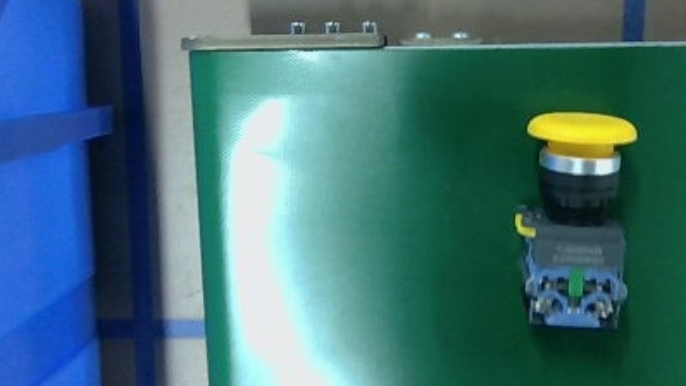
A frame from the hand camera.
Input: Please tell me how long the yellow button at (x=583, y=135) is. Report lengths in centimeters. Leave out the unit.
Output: 4.0
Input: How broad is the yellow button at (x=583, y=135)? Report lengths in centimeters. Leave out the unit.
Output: 1.7
